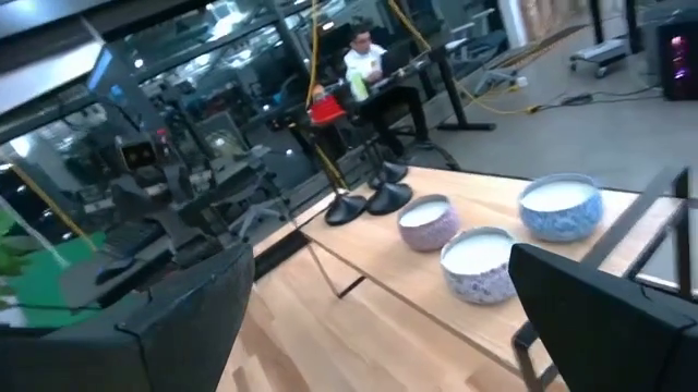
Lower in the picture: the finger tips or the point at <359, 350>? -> The point at <359, 350>.
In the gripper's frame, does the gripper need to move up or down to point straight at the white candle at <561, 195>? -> Down.
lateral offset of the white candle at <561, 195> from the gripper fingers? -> Right: 16.0 cm.
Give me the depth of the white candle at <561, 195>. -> 29.5 cm.
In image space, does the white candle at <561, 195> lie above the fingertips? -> Yes.
